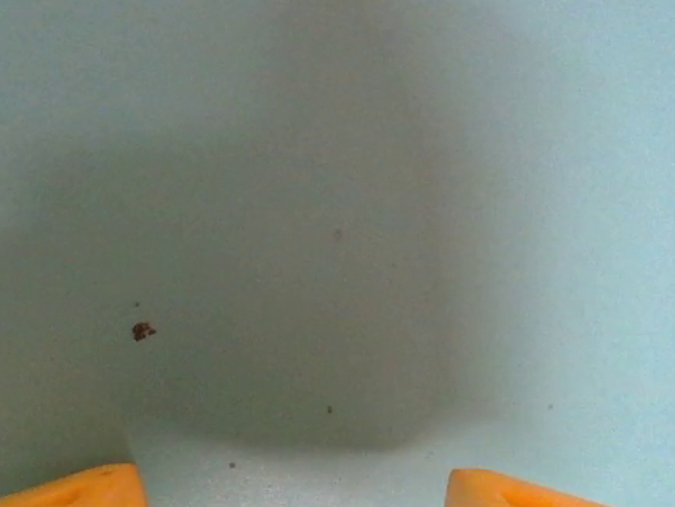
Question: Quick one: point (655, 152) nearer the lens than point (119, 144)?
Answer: No.

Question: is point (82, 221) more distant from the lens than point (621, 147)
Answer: No.

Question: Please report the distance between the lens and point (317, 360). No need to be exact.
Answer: ~101 mm.

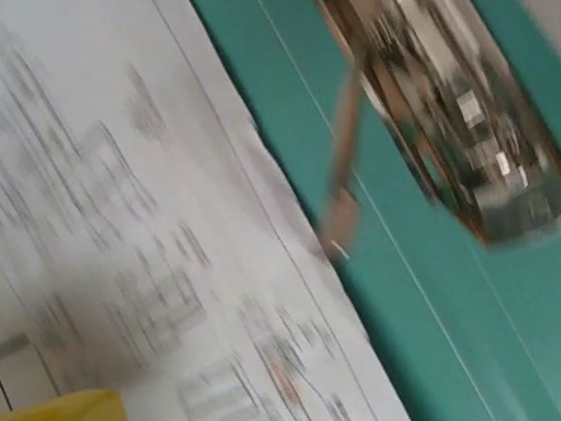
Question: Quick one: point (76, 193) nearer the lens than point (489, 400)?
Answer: No.

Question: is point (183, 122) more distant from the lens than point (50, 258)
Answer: No.

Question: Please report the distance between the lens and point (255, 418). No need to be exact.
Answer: ~230 mm.

